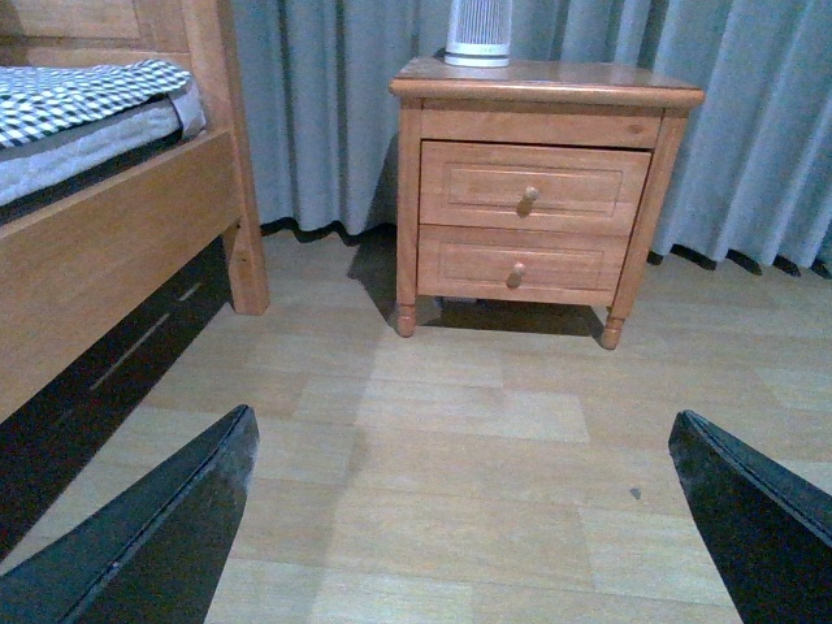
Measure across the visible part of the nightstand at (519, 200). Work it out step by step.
True span ~ 43.3 cm
Edge pixels: (399, 193), (660, 209)
Span in pixels = sqrt((660 - 399)**2 + (209 - 193)**2) = 261 px
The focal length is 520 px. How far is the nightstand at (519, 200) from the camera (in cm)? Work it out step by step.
Depth = focal length * true span / span in pixels = 520 * 43.3 / 261 = 86.3 cm
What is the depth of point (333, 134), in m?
1.211
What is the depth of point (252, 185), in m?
0.953
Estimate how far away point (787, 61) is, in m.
1.031
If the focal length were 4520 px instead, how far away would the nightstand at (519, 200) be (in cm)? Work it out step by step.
Depth = focal length * true span / span in pixels = 4520 * 43.3 / 261 = 749.9 cm
